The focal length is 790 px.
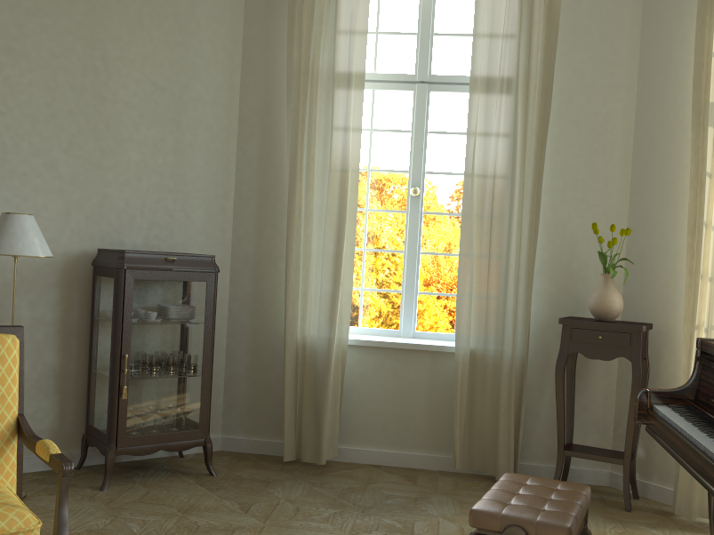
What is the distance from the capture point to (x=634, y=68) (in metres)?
5.17

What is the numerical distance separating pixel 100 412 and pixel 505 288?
103 inches

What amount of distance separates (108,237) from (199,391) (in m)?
1.15

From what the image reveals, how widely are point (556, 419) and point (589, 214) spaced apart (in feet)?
4.56

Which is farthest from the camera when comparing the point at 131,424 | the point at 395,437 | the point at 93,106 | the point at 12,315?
the point at 395,437

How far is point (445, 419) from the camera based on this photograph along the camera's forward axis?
536cm

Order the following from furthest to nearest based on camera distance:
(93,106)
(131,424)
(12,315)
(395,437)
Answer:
1. (395,437)
2. (93,106)
3. (131,424)
4. (12,315)

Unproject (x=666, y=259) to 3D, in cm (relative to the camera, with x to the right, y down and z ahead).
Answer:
(195, -5, 494)

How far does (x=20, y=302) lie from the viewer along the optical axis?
476cm

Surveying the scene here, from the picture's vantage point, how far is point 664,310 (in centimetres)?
493

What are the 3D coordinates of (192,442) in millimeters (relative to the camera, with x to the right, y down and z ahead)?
(-1016, 1080, 4878)

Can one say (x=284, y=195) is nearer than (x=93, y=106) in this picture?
No

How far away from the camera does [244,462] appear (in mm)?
5295

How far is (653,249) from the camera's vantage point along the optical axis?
502 cm

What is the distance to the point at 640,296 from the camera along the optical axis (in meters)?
5.08

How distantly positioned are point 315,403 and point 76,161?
2.16 meters

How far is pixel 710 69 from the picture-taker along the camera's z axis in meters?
4.61

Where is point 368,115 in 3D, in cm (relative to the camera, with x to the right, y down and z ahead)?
(9, -110, 575)

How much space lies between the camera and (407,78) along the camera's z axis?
224 inches

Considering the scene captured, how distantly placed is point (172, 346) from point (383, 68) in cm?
251

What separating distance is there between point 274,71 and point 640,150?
2531 mm

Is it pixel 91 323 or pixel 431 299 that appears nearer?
pixel 91 323

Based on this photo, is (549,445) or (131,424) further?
(549,445)
